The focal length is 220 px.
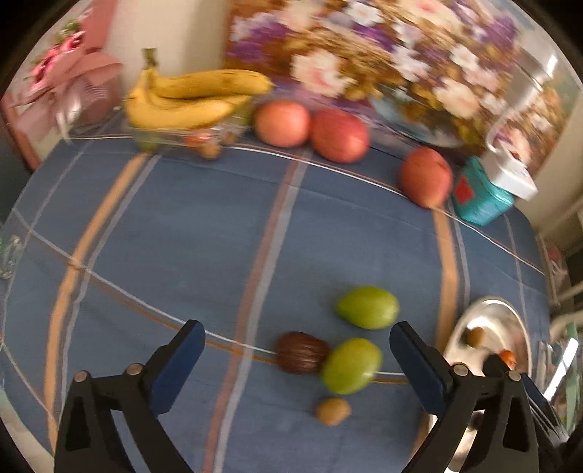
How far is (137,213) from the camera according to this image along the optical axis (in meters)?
0.21

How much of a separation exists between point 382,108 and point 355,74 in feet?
0.21

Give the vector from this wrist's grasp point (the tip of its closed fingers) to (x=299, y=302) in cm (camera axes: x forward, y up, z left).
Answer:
(6.4, -0.6, -0.4)

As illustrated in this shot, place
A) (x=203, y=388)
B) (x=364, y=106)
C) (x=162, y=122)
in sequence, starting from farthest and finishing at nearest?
(x=364, y=106) → (x=162, y=122) → (x=203, y=388)

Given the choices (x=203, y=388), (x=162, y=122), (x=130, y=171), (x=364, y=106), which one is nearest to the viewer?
(x=203, y=388)

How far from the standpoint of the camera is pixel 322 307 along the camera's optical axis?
195mm

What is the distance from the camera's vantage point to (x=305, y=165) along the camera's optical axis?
26.0 centimetres

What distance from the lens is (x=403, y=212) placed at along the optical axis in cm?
25.1

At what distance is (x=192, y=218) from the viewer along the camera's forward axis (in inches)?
8.37

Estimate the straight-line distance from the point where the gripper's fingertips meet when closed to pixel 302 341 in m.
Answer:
0.04

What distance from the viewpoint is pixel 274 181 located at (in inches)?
9.55

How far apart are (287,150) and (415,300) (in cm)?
23.7

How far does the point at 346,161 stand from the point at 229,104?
0.533 ft

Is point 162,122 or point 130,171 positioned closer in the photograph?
point 162,122

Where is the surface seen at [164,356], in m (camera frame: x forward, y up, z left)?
(0.069, -0.039, 0.050)

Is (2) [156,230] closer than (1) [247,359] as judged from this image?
No

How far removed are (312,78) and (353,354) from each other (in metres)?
0.33

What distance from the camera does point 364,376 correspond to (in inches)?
5.75

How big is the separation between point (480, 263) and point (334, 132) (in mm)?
269

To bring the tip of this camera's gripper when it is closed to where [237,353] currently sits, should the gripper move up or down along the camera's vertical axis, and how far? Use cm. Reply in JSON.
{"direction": "down", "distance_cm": 4.7}

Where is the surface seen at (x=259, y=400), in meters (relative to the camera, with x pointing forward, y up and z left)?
(0.155, -0.119, 0.029)

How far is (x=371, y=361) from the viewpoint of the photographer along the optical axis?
0.15m

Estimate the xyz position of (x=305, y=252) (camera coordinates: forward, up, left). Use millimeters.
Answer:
(213, 3, -10)

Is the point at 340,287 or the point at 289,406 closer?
the point at 289,406

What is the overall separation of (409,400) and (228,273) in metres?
0.22

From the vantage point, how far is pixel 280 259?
0.21 meters

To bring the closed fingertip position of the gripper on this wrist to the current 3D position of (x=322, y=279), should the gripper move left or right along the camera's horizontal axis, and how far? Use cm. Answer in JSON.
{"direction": "right", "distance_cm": 2.5}
